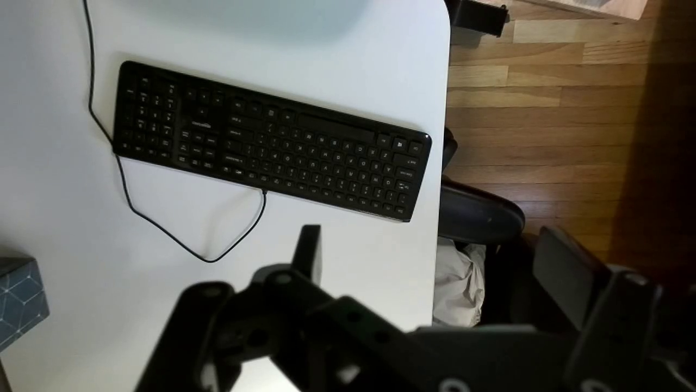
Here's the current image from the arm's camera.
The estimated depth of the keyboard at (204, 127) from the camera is 57.5 cm.
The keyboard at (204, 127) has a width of 13.7 cm.
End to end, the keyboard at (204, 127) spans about 45.0 cm.
